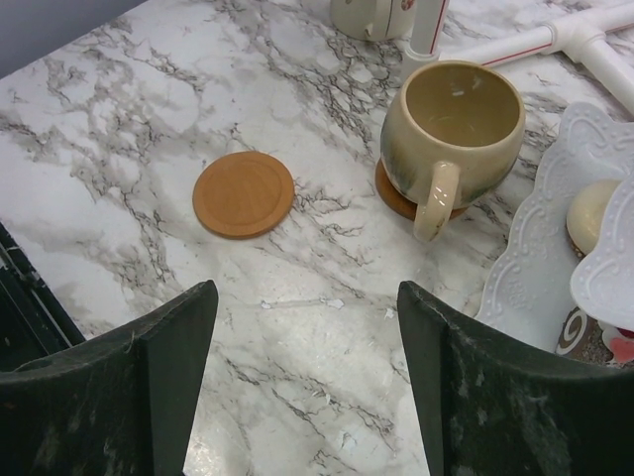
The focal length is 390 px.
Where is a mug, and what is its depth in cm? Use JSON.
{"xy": [452, 133], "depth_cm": 31.7}
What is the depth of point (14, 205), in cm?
35.0
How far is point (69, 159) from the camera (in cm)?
37.4
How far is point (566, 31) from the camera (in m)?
0.398
